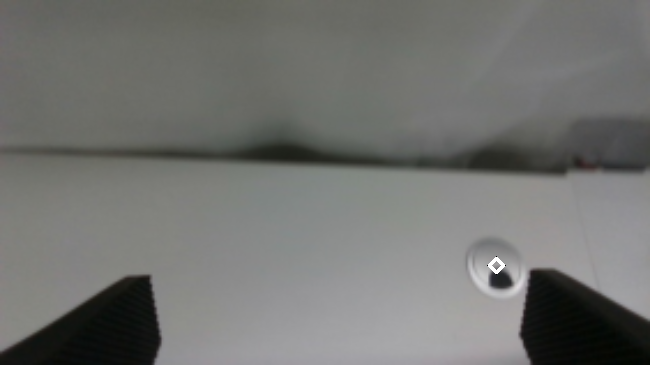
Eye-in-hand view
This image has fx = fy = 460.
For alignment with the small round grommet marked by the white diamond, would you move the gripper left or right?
Right
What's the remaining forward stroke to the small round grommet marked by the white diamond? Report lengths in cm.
28.7 cm
